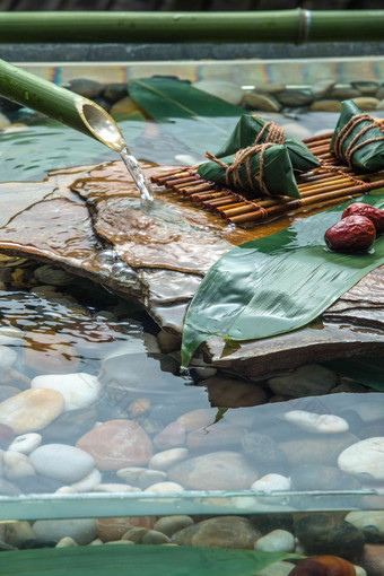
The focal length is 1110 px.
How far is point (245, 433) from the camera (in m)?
0.712
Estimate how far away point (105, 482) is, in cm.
67.9
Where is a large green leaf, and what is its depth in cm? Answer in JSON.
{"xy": [186, 112], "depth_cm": 115.6}
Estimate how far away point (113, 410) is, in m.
0.731
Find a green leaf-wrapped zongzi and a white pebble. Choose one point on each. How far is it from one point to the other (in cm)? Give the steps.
Green leaf-wrapped zongzi: at (271, 136), depth: about 91.9 cm
White pebble: at (316, 421), depth: about 72.0 cm
Difference in the image plane: about 21.3 cm
Depth difference = 91.9 - 72.0 = 19.9 cm
Distance = sqrt(difference in the image plane^2 + depth difference^2) = sqrt(21.3^2 + 19.9^2) = 29.1 cm
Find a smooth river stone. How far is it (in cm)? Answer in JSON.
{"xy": [215, 472], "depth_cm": 68.6}
